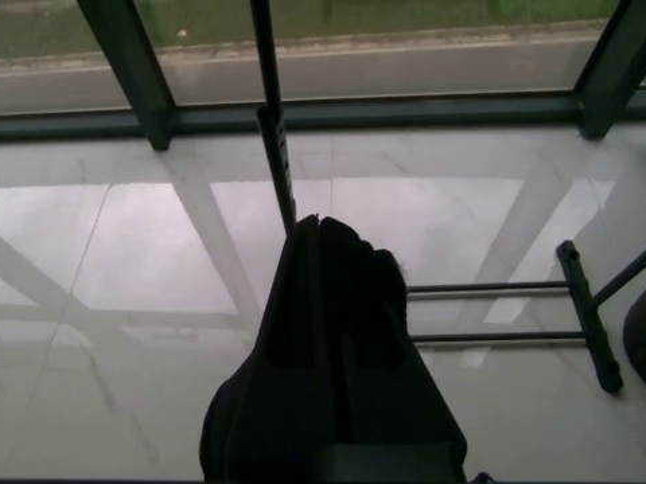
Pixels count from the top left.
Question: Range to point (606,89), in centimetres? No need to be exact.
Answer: 139 centimetres

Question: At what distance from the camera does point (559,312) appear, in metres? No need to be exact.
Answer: 1.20 metres

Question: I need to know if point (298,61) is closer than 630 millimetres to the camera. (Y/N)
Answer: N

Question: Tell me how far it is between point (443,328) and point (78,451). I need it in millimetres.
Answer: 949 millimetres

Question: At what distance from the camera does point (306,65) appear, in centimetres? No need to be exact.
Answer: 144 centimetres

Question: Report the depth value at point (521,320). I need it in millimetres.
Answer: 1189 millimetres

